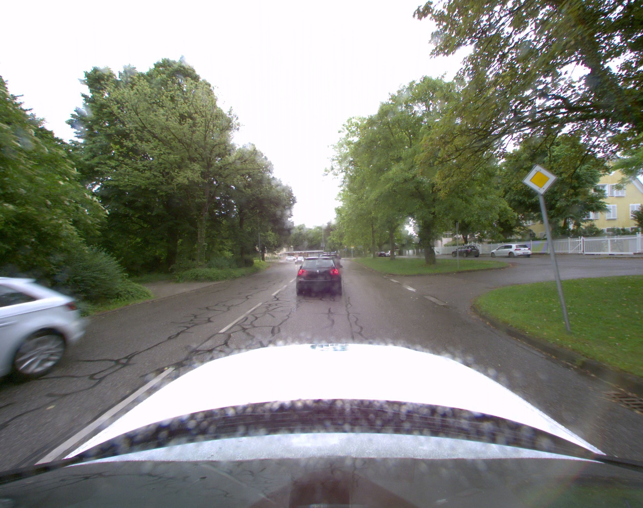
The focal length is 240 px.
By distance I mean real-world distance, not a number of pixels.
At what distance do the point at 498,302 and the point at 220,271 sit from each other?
16486mm

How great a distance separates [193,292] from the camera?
448 inches

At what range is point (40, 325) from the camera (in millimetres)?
3227

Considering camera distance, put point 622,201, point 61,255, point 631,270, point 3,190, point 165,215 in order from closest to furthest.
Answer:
point 3,190 → point 61,255 → point 631,270 → point 165,215 → point 622,201

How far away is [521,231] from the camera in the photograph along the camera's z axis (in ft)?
114

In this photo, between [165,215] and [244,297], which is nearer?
[244,297]

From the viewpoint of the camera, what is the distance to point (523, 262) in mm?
17306

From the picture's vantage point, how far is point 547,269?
12407mm

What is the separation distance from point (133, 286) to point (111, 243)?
11131 millimetres

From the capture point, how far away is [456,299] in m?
7.65

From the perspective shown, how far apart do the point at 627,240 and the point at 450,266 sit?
16568 millimetres

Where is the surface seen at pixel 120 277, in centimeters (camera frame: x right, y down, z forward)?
(-762, 93, 893)

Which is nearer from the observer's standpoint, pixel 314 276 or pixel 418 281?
pixel 314 276

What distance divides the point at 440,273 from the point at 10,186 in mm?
17566

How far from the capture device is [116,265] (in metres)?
8.51

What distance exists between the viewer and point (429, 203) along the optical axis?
59.2 ft

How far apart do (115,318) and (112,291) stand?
1.78ft

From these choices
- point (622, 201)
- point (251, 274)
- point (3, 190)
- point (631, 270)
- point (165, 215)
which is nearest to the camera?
point (3, 190)

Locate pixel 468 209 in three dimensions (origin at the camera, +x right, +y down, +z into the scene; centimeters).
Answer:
(883, -260, 1490)

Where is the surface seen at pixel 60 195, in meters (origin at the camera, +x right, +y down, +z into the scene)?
(-6.37, -1.36, 5.78)

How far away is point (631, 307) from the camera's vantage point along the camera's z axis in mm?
5080

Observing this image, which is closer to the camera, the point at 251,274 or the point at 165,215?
the point at 165,215

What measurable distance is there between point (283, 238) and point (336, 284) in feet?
163
